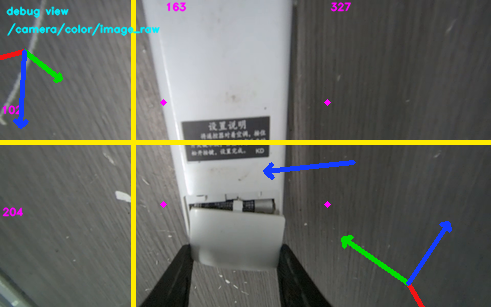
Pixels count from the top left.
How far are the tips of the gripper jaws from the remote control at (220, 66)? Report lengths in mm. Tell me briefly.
approx 87 mm
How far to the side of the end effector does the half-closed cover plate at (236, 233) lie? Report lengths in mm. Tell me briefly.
For the half-closed cover plate at (236, 233): 2 mm right.
